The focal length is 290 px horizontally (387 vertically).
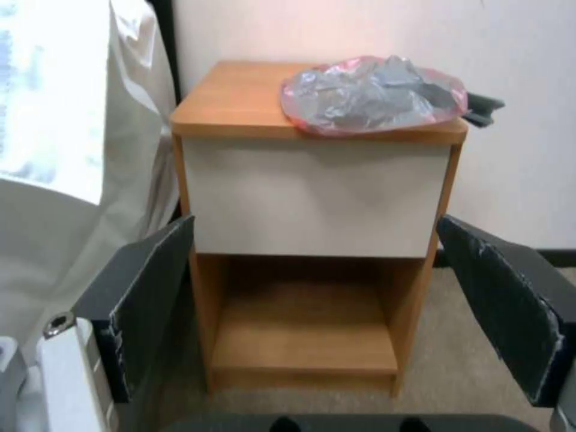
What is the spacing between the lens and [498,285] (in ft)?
0.286

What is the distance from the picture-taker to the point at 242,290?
703mm

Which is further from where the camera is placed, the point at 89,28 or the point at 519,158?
the point at 519,158

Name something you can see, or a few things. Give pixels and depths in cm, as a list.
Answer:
- bag (372, 96): 35.7 cm
- table (240, 96): 44.9 cm

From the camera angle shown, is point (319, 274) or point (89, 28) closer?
point (89, 28)

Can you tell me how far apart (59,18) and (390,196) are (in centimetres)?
38.5

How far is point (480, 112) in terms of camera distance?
1.419 ft

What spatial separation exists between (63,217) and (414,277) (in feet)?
1.606

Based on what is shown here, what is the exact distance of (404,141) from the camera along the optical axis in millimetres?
366

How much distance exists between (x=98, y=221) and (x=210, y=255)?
31.2cm

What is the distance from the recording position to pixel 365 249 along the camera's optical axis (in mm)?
453

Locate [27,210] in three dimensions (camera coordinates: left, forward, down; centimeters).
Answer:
(16.8, 18.5, -0.2)

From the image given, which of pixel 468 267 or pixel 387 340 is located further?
pixel 387 340

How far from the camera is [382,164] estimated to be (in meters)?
0.397

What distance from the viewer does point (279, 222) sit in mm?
434

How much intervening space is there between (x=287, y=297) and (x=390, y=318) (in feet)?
0.764

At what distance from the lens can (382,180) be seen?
16.03 inches

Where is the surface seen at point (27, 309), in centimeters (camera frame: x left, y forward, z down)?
(17.2, 18.9, 4.7)
